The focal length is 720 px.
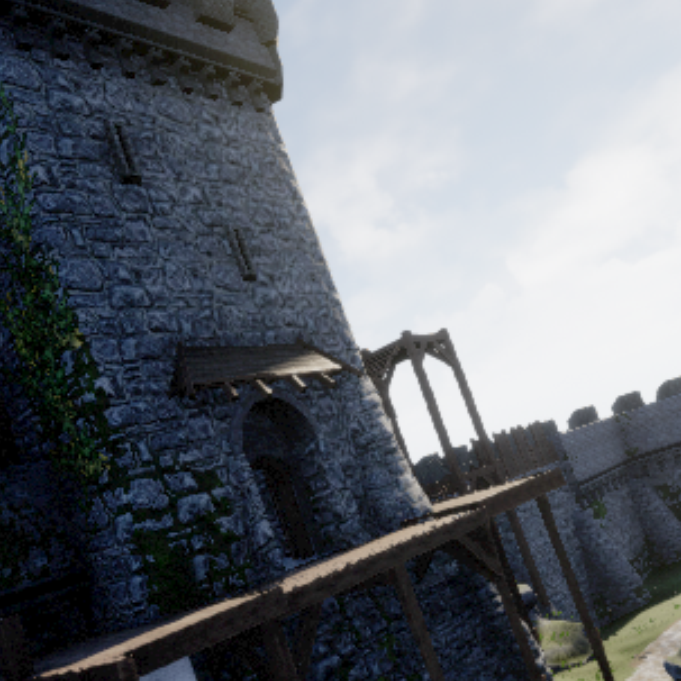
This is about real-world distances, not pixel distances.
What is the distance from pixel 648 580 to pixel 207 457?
32.6 metres

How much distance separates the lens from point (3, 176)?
616 inches

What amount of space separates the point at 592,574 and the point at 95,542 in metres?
28.5

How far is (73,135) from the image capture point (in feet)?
54.7

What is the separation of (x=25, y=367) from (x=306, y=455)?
7584 millimetres

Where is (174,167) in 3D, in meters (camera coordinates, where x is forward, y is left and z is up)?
(18.98, 4.41, 4.39)

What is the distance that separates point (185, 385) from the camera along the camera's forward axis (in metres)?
15.2

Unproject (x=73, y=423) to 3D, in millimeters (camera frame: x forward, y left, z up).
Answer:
(14458, 5686, -1750)

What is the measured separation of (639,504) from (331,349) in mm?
29463

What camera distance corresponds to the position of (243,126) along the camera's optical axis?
2216 cm

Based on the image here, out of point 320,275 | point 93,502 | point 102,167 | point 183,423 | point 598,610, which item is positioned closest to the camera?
point 93,502

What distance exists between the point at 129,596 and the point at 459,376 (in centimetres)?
2029

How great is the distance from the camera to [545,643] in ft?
83.0

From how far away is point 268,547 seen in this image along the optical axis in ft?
51.7

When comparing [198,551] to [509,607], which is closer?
[198,551]

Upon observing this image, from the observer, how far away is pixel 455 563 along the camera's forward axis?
2001 cm

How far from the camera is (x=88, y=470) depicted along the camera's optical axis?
14.2 m

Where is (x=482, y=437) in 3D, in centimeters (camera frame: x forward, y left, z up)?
(3090, -561, -416)

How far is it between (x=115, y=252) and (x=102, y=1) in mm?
6963

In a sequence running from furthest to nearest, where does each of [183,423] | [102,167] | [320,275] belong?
[320,275] > [102,167] > [183,423]

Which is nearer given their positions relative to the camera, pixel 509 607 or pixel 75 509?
pixel 75 509

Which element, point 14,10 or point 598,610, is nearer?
point 14,10

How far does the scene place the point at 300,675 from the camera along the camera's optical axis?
11576 mm
